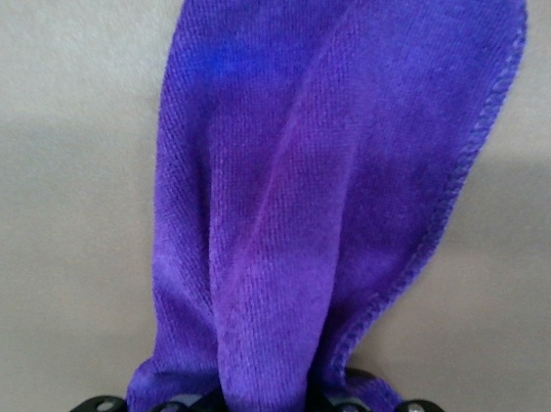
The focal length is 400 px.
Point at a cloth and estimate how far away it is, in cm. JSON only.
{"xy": [327, 116], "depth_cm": 11.3}
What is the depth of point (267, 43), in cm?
11.6
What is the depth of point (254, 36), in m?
0.12
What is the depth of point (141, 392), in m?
0.14
